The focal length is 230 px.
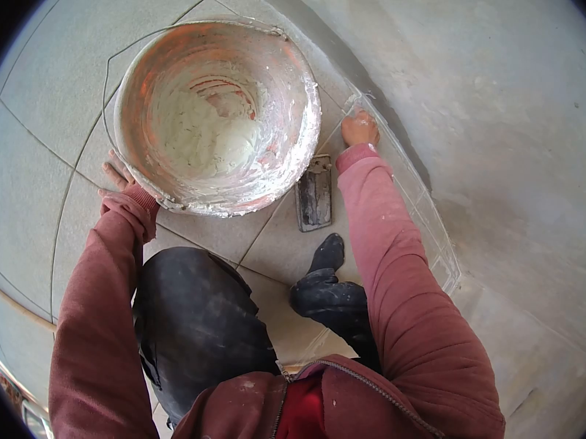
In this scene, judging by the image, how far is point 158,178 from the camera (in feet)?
0.734

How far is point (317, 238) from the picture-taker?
528 millimetres

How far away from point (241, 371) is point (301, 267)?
33.2 centimetres

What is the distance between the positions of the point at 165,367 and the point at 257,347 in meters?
0.131

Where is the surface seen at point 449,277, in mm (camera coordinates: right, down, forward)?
(930, 346, 1080)

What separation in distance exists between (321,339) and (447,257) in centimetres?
76.7

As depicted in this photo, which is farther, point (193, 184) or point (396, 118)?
point (396, 118)

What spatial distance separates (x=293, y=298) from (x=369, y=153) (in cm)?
36.6

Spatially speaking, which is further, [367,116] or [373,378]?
[367,116]

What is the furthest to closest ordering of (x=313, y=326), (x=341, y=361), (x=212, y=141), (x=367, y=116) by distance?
(x=313, y=326), (x=367, y=116), (x=212, y=141), (x=341, y=361)

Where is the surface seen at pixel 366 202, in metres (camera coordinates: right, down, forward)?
(0.111, -0.026, 0.331)

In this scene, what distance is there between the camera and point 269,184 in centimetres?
28.6

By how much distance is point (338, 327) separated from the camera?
42.8 centimetres

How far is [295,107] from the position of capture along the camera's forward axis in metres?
0.276

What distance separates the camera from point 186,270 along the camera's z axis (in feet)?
0.785

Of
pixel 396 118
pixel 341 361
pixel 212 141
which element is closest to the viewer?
pixel 341 361

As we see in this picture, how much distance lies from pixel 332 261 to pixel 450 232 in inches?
25.54

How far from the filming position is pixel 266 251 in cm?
48.5

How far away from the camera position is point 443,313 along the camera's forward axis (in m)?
0.169

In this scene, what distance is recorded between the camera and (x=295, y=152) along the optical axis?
285 millimetres

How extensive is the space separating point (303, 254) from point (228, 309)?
29.7 cm

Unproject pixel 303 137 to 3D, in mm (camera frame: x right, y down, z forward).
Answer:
(13, -105, 276)

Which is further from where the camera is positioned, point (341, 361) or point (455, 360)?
point (341, 361)
